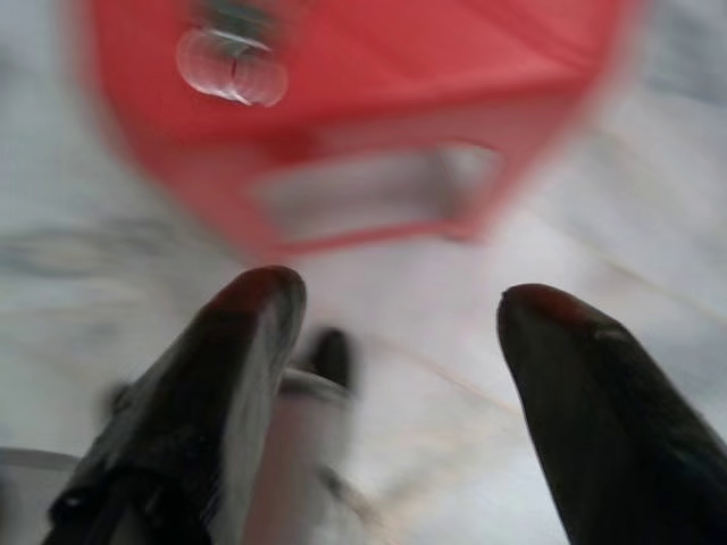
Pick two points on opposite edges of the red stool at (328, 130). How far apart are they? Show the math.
Real span ≈ 23.5 cm
Edges: (122, 130), (560, 130)
Span in the image = 560 - 122 = 438 px
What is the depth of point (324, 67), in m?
0.21
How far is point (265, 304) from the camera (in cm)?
7.9
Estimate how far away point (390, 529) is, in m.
0.61
